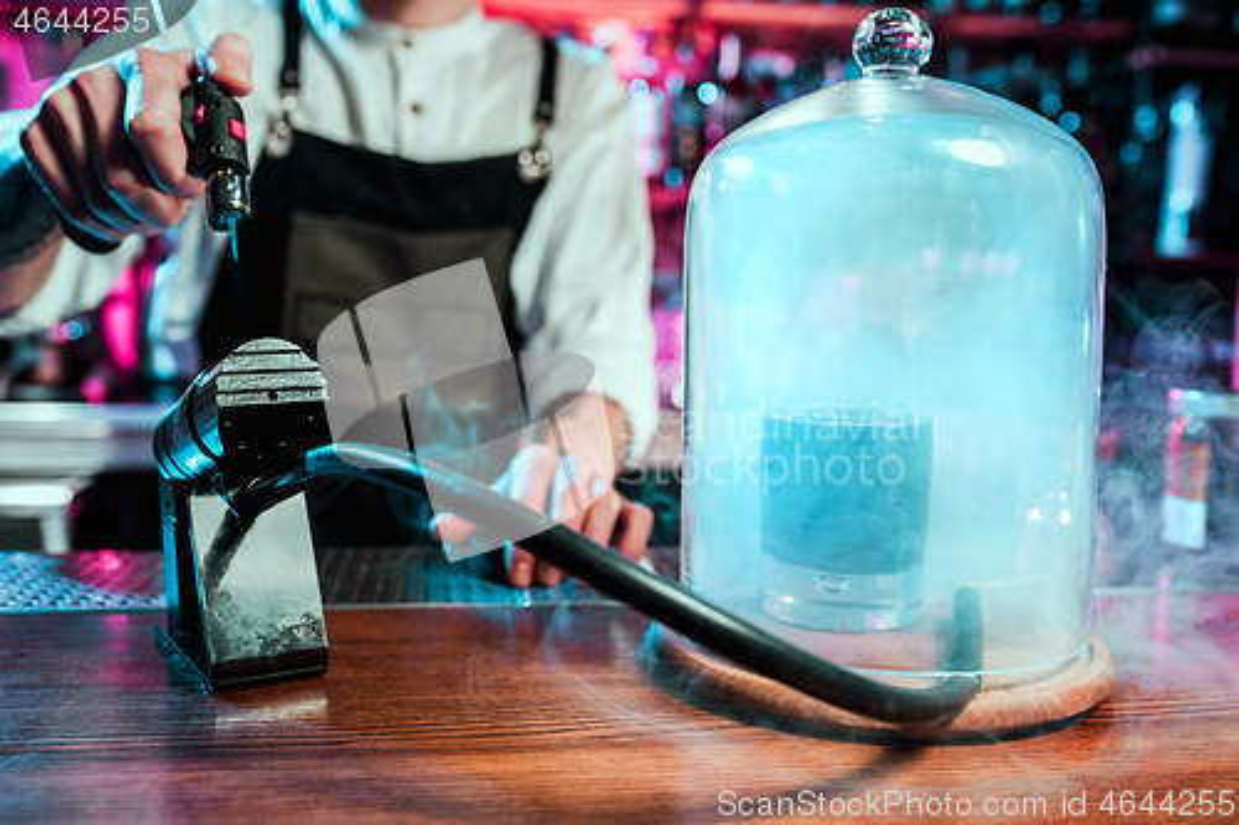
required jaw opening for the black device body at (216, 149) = 4 cm
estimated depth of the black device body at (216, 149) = 76 cm
